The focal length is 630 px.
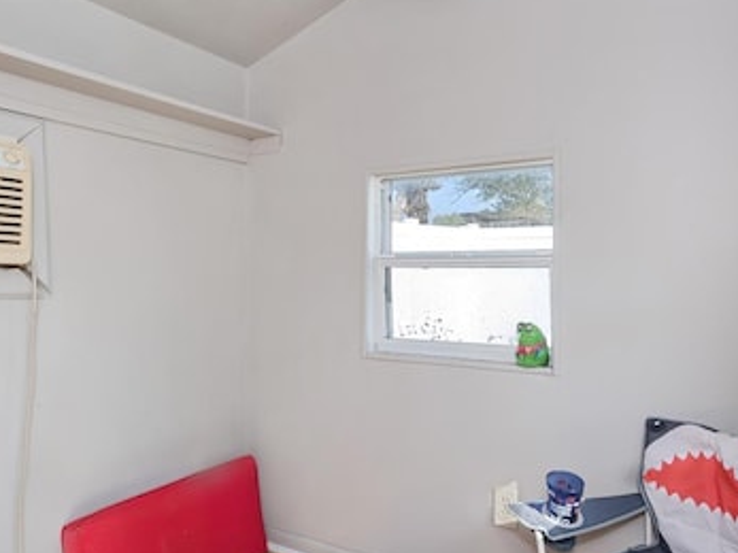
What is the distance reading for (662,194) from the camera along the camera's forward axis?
2.14 m

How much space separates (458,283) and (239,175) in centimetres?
118

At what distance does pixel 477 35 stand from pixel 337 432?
1764 mm

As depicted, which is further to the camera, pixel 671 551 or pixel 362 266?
pixel 362 266

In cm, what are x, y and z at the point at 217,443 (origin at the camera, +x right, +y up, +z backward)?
(-70, -76, -290)

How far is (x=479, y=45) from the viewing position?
2.42 metres

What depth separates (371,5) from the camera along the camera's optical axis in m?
2.66

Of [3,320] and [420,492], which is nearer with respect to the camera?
[3,320]

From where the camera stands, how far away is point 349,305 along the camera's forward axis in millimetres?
2756

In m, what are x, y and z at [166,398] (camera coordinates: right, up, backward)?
(-0.86, -0.51, -2.64)

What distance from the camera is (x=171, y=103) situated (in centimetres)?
233

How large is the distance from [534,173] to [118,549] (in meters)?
2.07

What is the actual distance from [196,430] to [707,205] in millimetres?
2180

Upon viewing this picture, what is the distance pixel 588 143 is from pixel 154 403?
196 centimetres

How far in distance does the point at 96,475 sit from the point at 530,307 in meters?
1.75

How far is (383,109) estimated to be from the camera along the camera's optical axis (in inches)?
104

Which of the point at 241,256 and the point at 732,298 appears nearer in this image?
the point at 732,298

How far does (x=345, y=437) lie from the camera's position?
278 centimetres

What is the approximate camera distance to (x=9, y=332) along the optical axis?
2.04 m

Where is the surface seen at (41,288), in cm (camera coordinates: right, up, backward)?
(-114, -4, -212)

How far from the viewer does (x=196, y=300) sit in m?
2.78
